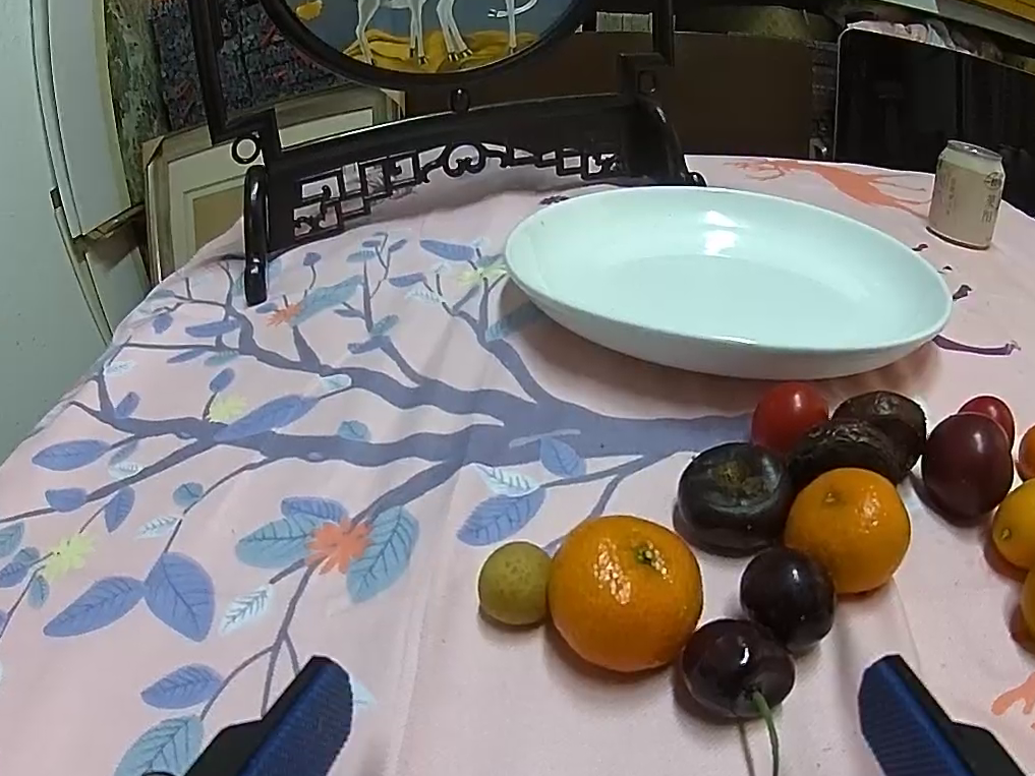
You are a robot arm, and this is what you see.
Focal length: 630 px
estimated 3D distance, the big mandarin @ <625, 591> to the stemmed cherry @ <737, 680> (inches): 1.5
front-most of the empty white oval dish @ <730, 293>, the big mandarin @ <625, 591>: big mandarin
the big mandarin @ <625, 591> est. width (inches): 1.7
